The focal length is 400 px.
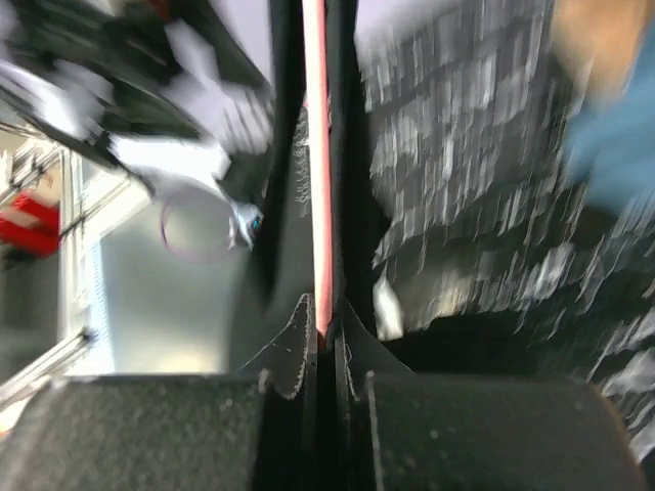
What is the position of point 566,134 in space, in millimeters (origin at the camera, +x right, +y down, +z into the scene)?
(300, -147, 507)

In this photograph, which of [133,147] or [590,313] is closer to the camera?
[590,313]

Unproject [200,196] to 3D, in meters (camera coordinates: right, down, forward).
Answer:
(-0.260, -0.105, 0.790)

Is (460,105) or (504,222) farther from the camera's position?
(460,105)

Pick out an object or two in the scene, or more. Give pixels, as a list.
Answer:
- pink wire [322, 184]

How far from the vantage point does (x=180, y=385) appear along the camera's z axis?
0.033m

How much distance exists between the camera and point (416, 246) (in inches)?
21.43

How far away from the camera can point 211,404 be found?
0.105 feet

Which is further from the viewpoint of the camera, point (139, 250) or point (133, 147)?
point (139, 250)

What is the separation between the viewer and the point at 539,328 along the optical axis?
44.0 centimetres

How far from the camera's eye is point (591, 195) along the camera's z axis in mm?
467

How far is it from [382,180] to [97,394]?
59.5 centimetres

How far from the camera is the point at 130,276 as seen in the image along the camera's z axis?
0.795 metres

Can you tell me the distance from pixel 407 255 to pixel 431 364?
0.147 metres

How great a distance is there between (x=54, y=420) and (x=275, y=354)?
6.0 centimetres

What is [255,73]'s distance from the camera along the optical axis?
0.384 meters

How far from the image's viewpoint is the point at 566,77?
1.759ft

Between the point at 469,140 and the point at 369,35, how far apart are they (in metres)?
0.326
